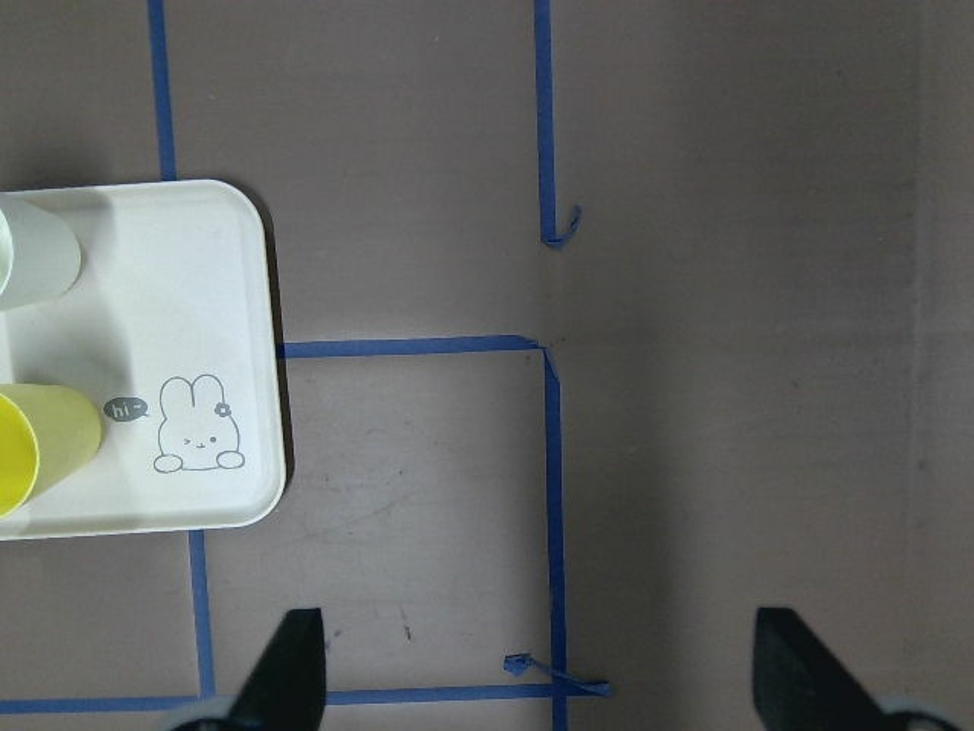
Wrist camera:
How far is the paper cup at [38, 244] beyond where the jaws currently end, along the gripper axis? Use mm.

Approx. 252 mm

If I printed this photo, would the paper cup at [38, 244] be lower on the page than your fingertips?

No

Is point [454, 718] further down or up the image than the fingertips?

Down

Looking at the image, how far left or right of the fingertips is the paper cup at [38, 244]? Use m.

Left by 0.272 m

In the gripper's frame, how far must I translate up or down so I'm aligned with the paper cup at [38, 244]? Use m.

Up by 0.100 m

